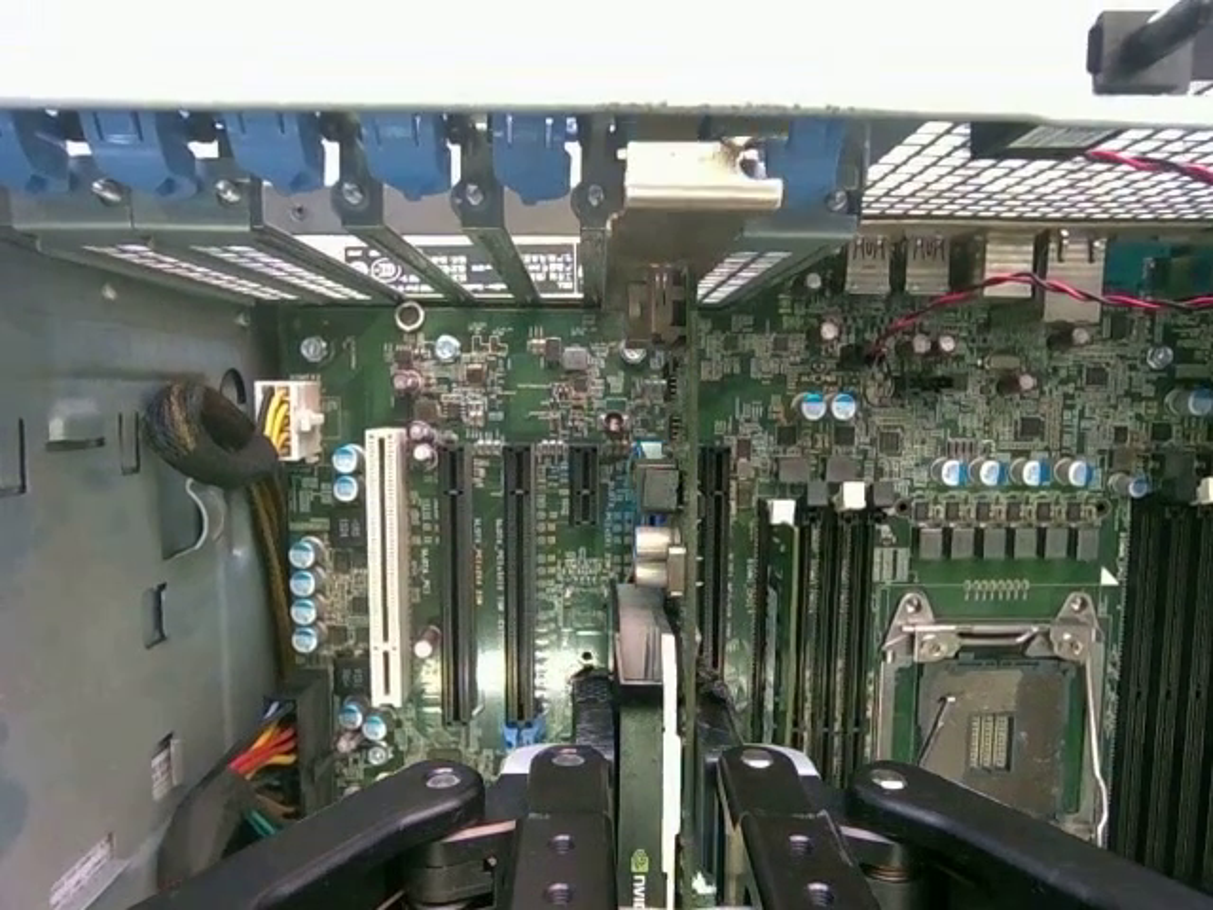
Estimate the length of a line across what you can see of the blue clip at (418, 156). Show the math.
Actual size ≈ 1.2 cm
Edges: (366, 156), (450, 156)
Size in the image = 450 − 366 = 84 px
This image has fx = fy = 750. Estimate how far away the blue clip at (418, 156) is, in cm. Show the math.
Depth = focal length × actual size ÷ size in the image = 750 × 1.2 ÷ 84 = 10.7 cm
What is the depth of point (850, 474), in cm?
23.6
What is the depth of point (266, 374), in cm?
23.2
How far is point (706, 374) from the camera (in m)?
0.237
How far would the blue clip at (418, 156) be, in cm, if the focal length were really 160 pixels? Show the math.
Depth = focal length × actual size ÷ size in the image = 160 × 1.2 ÷ 84 = 2.3 cm
